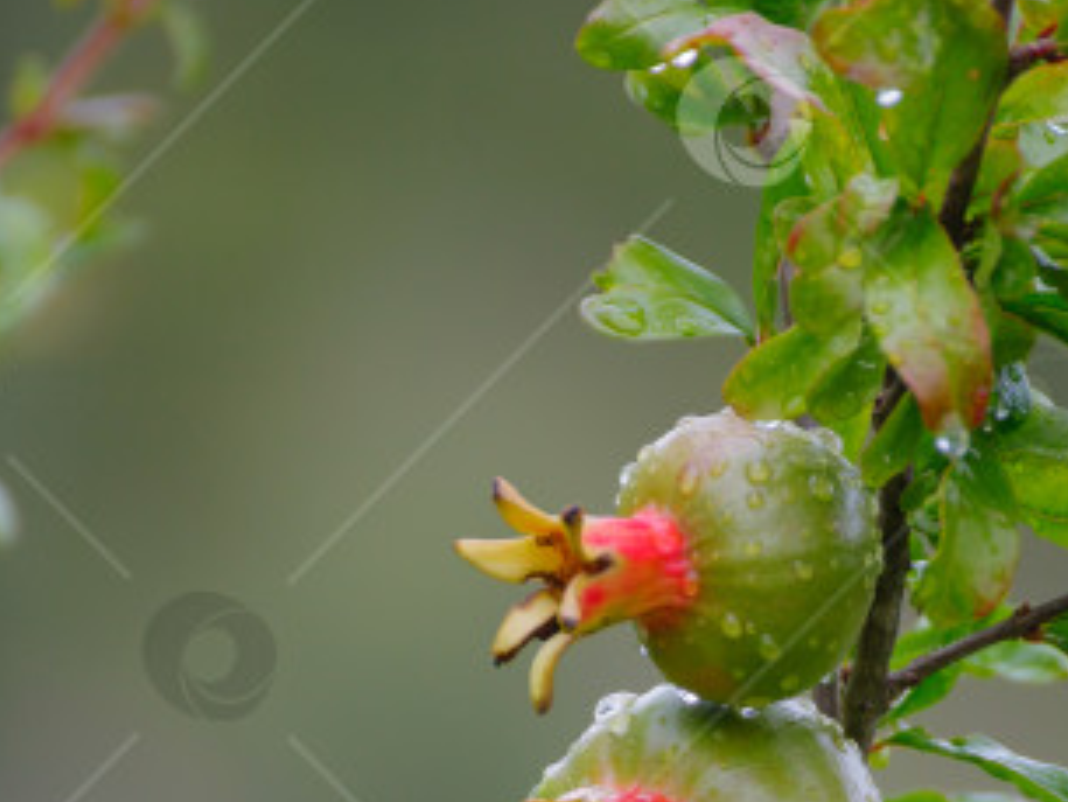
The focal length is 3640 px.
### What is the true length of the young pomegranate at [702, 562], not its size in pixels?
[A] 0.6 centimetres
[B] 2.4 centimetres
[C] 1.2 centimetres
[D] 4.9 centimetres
D

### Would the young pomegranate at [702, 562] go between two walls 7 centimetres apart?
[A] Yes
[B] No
A

